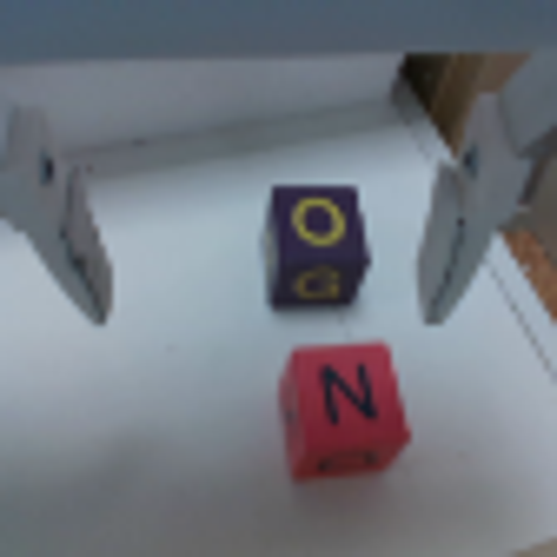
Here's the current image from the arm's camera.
Is it the spot at pixel x=29, y=447 or the spot at pixel x=454, y=368 that's farther from the camera?
The spot at pixel x=454, y=368 is more distant.
For this image, determine the depth of the spot at pixel x=440, y=394.
Roughly 26.2 cm from the viewpoint.
distance from camera to the spot at pixel x=494, y=447?
It's 25.3 cm away.
